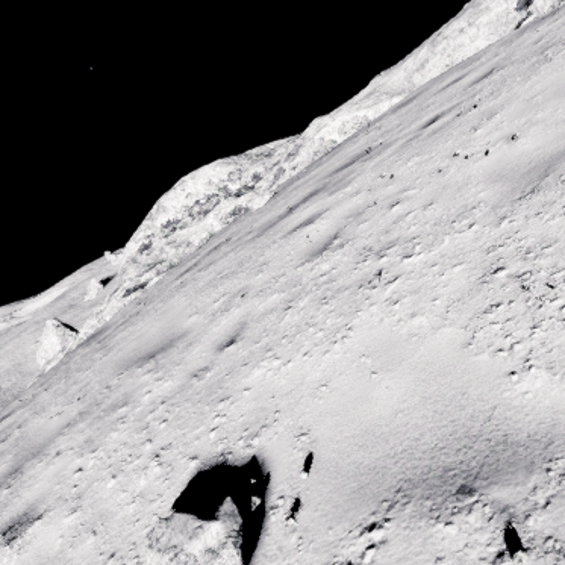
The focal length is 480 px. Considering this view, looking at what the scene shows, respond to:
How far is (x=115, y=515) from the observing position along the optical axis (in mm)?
3678

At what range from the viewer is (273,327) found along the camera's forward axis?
14.7 ft

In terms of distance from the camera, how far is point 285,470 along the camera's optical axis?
3.00 metres

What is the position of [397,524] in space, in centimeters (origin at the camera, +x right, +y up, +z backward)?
(52, -106, -231)

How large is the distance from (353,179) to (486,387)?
14.6ft

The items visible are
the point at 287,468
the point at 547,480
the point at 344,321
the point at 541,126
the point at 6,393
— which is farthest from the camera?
the point at 6,393

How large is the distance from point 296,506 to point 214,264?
5087 mm

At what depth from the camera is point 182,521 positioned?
9.08ft

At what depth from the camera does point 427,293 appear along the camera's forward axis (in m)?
3.47

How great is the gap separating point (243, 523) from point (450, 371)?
1.43 metres

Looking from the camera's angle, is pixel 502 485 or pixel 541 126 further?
pixel 541 126

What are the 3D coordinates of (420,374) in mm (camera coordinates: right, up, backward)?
(812, -524, -2922)

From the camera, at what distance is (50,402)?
6.75 meters

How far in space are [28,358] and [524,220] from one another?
67.9 metres

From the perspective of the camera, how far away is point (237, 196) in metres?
12.5

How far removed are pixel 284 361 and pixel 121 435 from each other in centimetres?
177

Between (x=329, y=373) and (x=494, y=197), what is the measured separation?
77.6 inches

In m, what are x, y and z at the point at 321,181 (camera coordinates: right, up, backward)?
(0.65, 1.68, -7.74)

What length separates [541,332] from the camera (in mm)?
2608

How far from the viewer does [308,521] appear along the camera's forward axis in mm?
2618

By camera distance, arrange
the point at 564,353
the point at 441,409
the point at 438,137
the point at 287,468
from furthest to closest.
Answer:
the point at 438,137, the point at 287,468, the point at 441,409, the point at 564,353

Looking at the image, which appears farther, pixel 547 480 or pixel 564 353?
pixel 564 353

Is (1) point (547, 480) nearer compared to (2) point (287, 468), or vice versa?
(1) point (547, 480)
